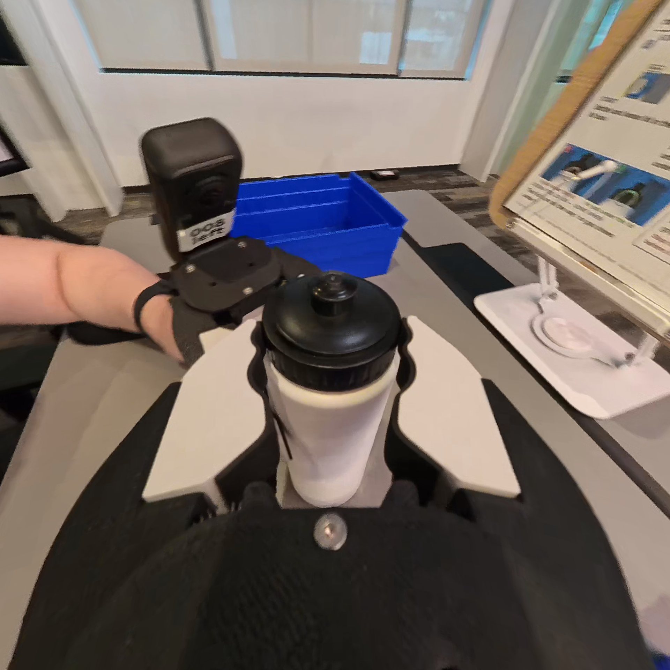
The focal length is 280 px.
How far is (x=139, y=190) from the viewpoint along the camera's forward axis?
2.390 metres

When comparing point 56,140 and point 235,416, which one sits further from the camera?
point 56,140

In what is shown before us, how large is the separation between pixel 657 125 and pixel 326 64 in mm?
2863

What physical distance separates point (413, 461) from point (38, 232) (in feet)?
5.708

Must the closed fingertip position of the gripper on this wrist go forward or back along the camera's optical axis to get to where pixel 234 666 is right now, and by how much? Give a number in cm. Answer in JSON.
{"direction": "back", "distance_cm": 10.9}

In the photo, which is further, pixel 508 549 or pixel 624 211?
pixel 624 211

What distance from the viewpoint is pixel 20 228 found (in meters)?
1.137

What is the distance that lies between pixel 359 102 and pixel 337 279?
10.170ft

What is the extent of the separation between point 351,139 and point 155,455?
319.7 centimetres

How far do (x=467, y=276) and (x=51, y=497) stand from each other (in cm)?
61.1

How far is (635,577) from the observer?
231 millimetres

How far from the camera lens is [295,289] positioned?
13.5cm

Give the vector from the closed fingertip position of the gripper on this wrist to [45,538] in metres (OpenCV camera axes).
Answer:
(-0.241, 0.176, 0.089)

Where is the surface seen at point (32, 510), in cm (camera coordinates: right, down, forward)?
(-26.7, 15.5, 24.8)

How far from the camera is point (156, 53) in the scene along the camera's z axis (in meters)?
1.928

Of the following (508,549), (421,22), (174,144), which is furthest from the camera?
(421,22)

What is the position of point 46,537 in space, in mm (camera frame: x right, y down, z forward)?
(-241, 170, 235)

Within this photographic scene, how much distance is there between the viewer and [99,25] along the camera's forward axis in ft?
5.806

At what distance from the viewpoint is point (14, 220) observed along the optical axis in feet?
3.787

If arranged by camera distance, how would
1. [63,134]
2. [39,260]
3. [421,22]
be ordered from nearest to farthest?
1. [39,260]
2. [63,134]
3. [421,22]

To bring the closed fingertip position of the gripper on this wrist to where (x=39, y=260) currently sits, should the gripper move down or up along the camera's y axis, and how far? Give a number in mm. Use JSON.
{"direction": "up", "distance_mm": 79}

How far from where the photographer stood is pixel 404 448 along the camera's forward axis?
70 mm

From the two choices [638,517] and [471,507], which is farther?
[638,517]

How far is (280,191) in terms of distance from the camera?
1.729 ft

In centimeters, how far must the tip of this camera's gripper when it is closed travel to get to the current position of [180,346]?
9.7

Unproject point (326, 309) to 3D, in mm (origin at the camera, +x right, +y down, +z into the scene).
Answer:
(-4, -11, 119)

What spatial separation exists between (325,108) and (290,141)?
0.396 m
